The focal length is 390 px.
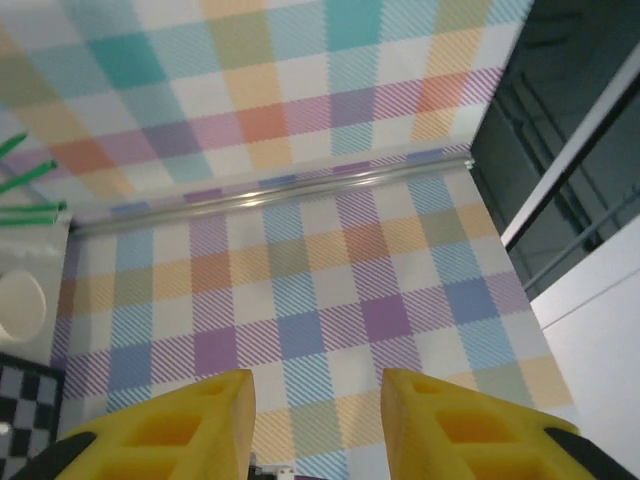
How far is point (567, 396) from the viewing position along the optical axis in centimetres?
70.0

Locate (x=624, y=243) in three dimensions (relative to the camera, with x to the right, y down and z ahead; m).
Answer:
(1.510, 0.011, 1.892)

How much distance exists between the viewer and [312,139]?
2.679 feet

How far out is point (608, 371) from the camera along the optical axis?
209.7cm

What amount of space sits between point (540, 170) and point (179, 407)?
3.14 metres

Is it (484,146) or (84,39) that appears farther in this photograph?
(484,146)

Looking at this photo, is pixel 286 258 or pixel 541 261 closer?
pixel 286 258

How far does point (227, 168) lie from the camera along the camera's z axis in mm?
854

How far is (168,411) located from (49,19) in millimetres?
650

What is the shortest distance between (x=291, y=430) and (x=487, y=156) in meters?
3.17

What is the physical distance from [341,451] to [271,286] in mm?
348

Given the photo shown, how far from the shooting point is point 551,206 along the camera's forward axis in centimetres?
268.9

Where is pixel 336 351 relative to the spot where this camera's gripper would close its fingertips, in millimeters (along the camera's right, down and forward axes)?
(43, 183, 686)

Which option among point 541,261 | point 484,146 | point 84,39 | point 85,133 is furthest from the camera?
point 484,146

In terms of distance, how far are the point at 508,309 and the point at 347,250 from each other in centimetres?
34.8

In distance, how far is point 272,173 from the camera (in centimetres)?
89.3

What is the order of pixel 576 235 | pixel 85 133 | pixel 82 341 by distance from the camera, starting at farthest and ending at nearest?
pixel 576 235
pixel 82 341
pixel 85 133

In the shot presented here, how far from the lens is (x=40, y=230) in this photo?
771mm

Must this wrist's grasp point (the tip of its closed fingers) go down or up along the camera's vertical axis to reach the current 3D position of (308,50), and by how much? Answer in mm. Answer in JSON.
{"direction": "up", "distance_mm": 343}

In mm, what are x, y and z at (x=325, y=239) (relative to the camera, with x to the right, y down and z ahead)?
(25, -4, 892)

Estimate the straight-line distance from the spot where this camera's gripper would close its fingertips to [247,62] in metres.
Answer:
0.64

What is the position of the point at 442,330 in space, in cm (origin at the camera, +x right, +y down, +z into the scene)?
(25.4, 17.7, 77.6)

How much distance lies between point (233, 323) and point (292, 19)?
0.57m

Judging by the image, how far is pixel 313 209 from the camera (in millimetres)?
929

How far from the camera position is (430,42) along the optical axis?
25.80 inches

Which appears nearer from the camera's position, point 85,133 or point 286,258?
point 85,133

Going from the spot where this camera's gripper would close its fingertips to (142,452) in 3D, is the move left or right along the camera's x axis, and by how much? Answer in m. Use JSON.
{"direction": "left", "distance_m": 0.026}
